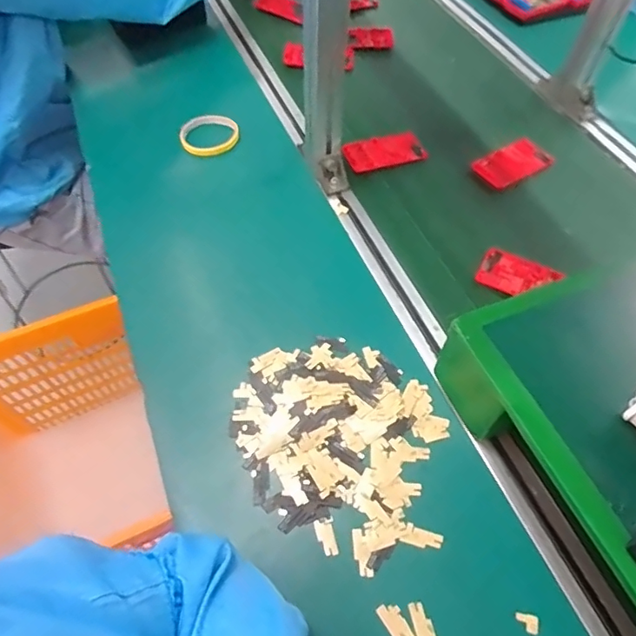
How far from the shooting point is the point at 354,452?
510 millimetres

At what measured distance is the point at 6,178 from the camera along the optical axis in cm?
89.6

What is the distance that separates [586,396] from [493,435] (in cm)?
10.6

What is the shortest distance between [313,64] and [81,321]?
70.9 cm

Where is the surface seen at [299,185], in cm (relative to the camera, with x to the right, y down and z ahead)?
(-2.9, -20.8, 79.2)

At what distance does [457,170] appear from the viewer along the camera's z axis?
718 millimetres

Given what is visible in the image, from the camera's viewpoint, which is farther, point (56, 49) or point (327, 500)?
point (56, 49)

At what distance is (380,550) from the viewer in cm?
46.0

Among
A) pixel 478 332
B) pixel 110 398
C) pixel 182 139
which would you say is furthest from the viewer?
pixel 110 398

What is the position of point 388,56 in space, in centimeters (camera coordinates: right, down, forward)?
(13.0, -47.8, 92.3)

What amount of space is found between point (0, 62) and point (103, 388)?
0.718 m

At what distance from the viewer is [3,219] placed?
925 mm

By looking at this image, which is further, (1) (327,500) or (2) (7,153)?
(2) (7,153)

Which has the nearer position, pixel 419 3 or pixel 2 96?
pixel 2 96

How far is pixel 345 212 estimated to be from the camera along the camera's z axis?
2.249 ft

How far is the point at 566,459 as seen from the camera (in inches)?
15.97

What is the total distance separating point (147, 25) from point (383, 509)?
0.858m

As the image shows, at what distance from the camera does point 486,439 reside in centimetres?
51.6

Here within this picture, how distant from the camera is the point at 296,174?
0.797 meters

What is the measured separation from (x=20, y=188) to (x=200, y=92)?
0.369 meters

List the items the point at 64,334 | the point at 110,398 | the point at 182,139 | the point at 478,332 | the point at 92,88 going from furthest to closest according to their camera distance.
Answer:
the point at 110,398 → the point at 64,334 → the point at 92,88 → the point at 182,139 → the point at 478,332

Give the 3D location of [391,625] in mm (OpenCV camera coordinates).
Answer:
(62, 260, 427)

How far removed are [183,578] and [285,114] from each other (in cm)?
69.2
